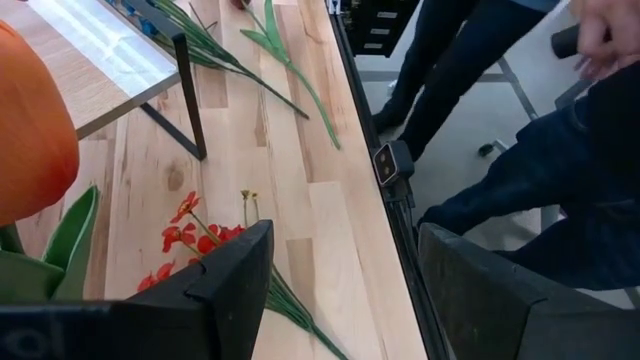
- Which direction and how far sideways to align the fingertips with the orange flower at (x=192, y=200)?
- From here, 137mm left.
- Which direction and how far sideways to align the fingertips with the orange bloom at (x=176, y=235)?
- From here, 144mm left.
- How far past the fingertips, in the pointing direction, is the orange bloom at (x=176, y=235)?
- That'd be 163mm.
- please estimate depth for the orange flower at (x=192, y=200)
- 315mm, roughly.
